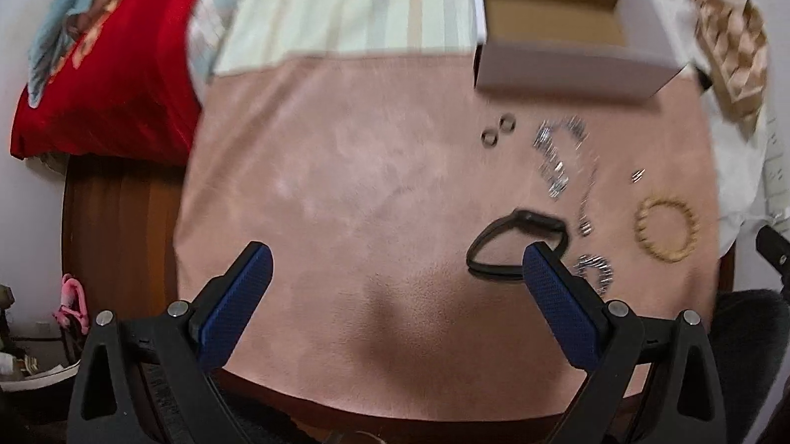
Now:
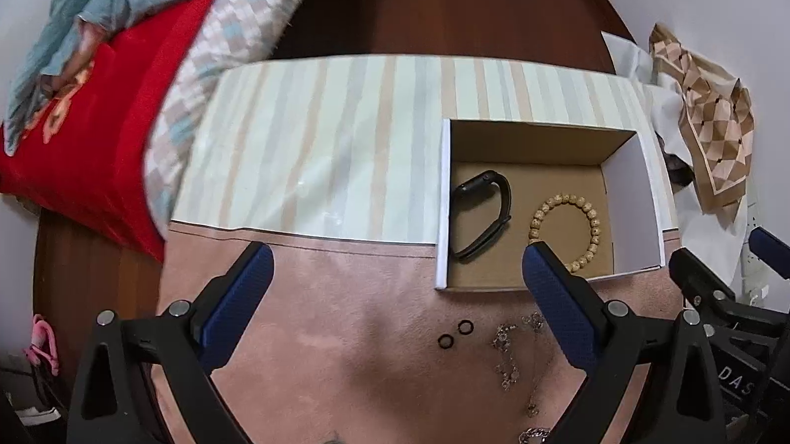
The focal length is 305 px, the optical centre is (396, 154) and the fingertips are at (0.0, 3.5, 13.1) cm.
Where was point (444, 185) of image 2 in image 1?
out of view
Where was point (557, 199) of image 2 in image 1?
[578, 29]
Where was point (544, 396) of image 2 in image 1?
[596, 213]
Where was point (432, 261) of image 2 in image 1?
[468, 61]
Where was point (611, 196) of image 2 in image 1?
[625, 32]
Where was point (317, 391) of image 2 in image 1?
[356, 206]
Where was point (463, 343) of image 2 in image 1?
[506, 142]
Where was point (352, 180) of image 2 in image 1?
[390, 6]
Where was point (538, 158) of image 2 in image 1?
out of view
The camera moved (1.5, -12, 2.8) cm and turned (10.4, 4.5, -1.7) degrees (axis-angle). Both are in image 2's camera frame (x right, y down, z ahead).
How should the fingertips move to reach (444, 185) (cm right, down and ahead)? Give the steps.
Same point in image 1: out of view, so can't triangulate
Depth by eye ≈ 19.8 cm
Right of the camera = (x − centre x) × depth ÷ focal length = (444 − 396) × 19.8 ÷ 305 = 3.1 cm
Down from the camera = (y − centre y) × depth ÷ focal length = (185 − 154) × 19.8 ÷ 305 = 2.0 cm
From the fingertips = (right, down, depth) − fingertips = (3.1, 2.0, 19.8) − (0.0, 3.5, 13.1) = (3.1, -1.5, 6.7) cm
Between the fingers? no
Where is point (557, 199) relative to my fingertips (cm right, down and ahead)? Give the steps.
Same point in image 1: (578, 29)
Lens distortion: too large to triangulate
Depth by eye ≈ 25.1 cm
Right of the camera ≈ 14.8 cm
Down from the camera ≈ 4.2 cm
From the fingertips = (right, down, depth) − fingertips = (14.8, 4.2, 25.1) − (0.0, 3.5, 13.1) = (14.8, 0.7, 12.0) cm
Between the fingers? no
